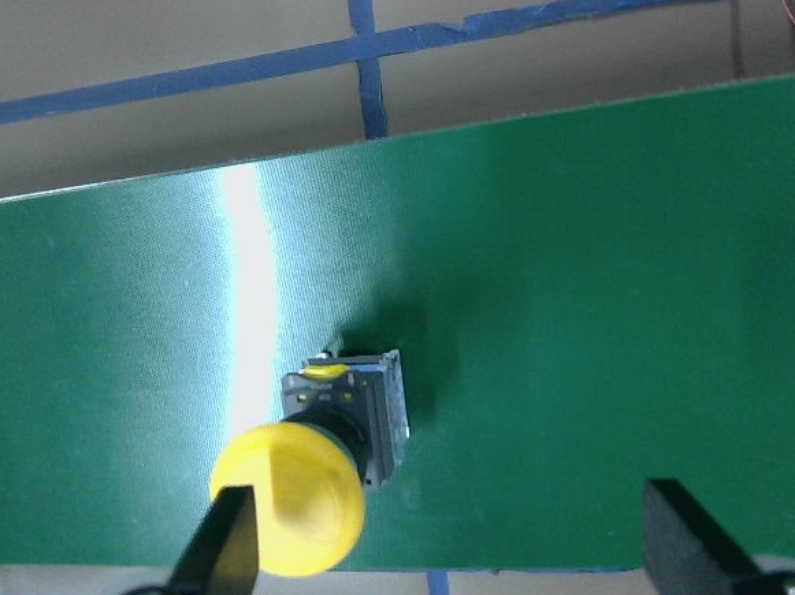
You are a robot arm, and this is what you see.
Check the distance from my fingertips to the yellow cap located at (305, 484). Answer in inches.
1.4 in in a straight line.
